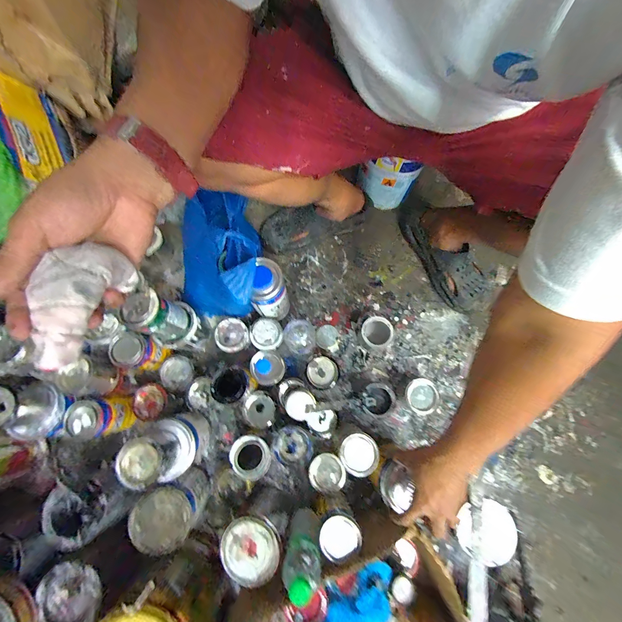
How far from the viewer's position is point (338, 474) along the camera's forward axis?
57.2 centimetres

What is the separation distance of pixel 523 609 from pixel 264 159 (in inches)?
36.51

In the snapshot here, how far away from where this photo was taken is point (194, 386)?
608mm

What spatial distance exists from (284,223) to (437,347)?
496 millimetres

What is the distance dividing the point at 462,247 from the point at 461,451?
472 millimetres

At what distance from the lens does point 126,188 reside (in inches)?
8.96

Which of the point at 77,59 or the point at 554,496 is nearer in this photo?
the point at 77,59

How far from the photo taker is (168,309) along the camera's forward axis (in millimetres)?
518

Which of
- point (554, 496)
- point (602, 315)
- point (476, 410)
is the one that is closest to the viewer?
point (602, 315)

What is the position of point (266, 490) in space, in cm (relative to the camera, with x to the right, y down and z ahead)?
(-9.5, 38.6, 60.4)

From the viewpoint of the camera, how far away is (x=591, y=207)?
0.651ft

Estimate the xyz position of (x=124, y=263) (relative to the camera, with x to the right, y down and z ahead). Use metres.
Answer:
(-0.159, -0.040, 0.240)

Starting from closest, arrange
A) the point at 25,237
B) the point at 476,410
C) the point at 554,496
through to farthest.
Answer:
the point at 25,237
the point at 476,410
the point at 554,496

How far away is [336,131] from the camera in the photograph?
41.7 cm

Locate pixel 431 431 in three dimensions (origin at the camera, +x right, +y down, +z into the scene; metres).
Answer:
(0.280, 0.281, 0.655)

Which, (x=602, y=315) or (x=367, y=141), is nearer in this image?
(x=602, y=315)

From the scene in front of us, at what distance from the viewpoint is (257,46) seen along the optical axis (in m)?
0.321

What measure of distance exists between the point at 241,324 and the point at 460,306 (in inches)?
20.81

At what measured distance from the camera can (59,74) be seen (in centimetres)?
53.2

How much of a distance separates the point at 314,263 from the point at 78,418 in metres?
0.594

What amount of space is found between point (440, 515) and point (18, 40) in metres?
1.040

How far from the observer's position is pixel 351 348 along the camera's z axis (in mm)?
699
